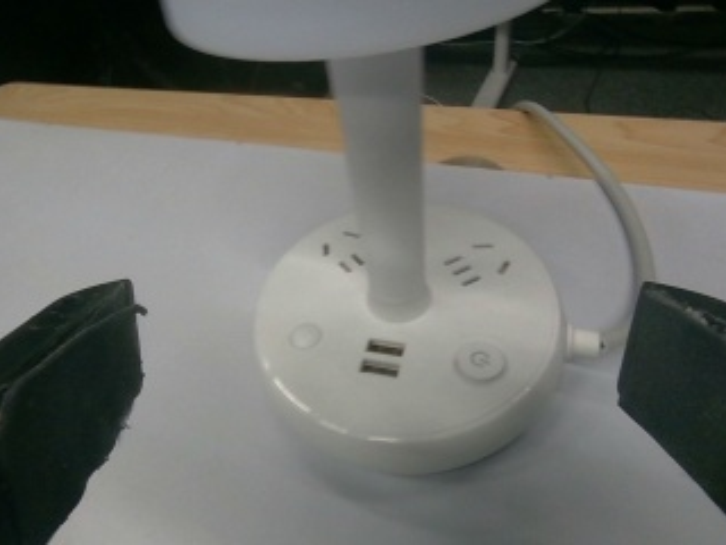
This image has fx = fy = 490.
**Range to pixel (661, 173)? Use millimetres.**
About 298 mm from the camera.

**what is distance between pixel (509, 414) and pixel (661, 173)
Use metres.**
I get 0.215 m.

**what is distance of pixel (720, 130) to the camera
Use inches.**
About 12.5 in.

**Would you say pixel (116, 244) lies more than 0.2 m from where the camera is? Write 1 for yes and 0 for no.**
1

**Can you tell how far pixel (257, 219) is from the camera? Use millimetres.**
About 281 mm from the camera.

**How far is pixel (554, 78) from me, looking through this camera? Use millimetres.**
About 1598 mm from the camera.

